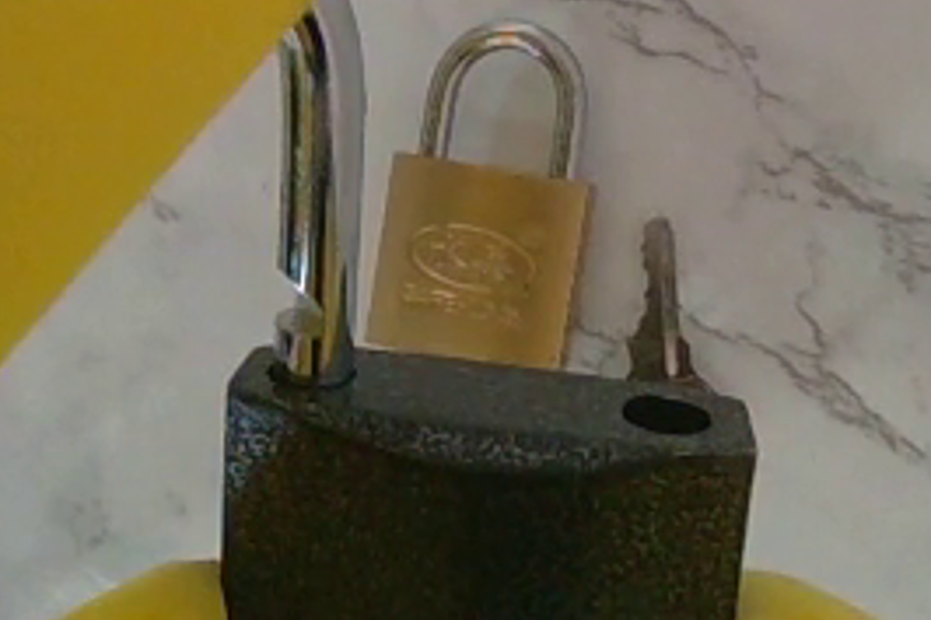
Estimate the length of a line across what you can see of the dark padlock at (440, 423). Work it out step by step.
True size ~ 3.1 cm
Endpoints: (228, 392), (751, 469)
Size in pixels = sqrt((751 - 228)**2 + (469 - 392)**2) = 529 px
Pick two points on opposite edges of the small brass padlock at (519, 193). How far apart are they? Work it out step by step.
True size ~ 2.4 cm
Endpoints: (392, 176), (590, 204)
Size in pixels = sqrt((590 - 392)**2 + (204 - 176)**2) = 200 px
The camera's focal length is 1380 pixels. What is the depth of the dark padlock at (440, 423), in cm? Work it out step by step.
Distance from the camera = focal length * true size / size in pixels = 1380 * 3.1 / 529 = 8.1 cm
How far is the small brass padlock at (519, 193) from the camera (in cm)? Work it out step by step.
Distance from the camera = focal length * true size / size in pixels = 1380 * 2.4 / 200 = 16.6 cm
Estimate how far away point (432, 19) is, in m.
0.178
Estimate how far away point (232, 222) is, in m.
0.185
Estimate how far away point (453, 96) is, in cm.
17.3
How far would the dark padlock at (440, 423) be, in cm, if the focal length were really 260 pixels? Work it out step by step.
Distance from the camera = focal length * true size / size in pixels = 260 * 3.1 / 529 = 1.5 cm
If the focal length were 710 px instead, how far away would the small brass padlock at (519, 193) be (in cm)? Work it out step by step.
Distance from the camera = focal length * true size / size in pixels = 710 * 2.4 / 200 = 8.5 cm
